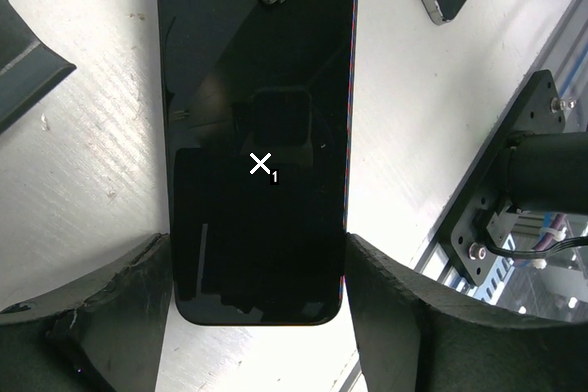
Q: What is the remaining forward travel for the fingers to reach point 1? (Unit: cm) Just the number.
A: 2
